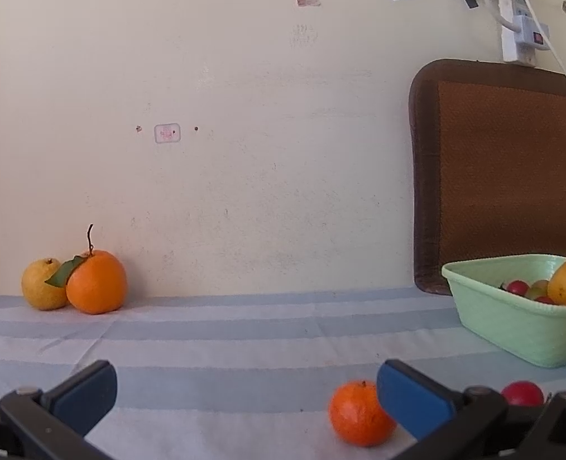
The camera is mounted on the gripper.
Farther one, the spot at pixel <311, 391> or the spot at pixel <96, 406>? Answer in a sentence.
Of the spot at pixel <311, 391> and the spot at pixel <96, 406>, the one sitting further away is the spot at pixel <311, 391>.
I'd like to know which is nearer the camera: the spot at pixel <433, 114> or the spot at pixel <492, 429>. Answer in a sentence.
Of the spot at pixel <433, 114> and the spot at pixel <492, 429>, nearest the camera position is the spot at pixel <492, 429>.
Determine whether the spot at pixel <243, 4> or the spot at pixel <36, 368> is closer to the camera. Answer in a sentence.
Looking at the spot at pixel <243, 4> and the spot at pixel <36, 368>, the camera sits closer to the spot at pixel <36, 368>.
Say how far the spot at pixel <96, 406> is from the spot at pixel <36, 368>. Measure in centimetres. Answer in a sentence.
The Euclidean distance from the spot at pixel <96, 406> to the spot at pixel <36, 368> measures 24.7cm.
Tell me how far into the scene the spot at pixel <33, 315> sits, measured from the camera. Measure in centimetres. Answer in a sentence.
The distance between the lens and the spot at pixel <33, 315> is 44.7cm.
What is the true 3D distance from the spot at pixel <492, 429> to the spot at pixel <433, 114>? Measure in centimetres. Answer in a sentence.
As the crow flies, the spot at pixel <492, 429> to the spot at pixel <433, 114> is 49.5cm.
